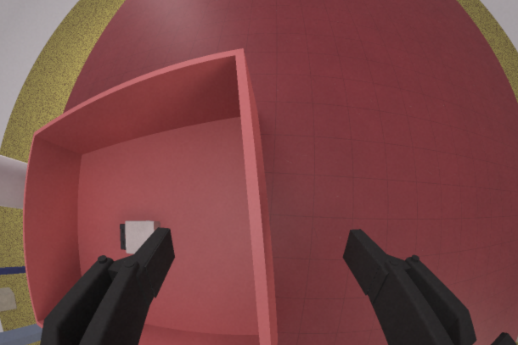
Q: sideways + vertical offset from gripper axis to the bin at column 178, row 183
I need it in cm.
A: 7.3 to the left; 1.1 up
Q: sideways + vertical offset from gripper axis to the spot at column 273, row 77
I need it in cm.
A: 2.0 to the right; 11.5 up
Q: sideways + vertical offset from gripper axis to the spot at column 446, row 131
I need it in cm.
A: 22.3 to the right; 7.9 up
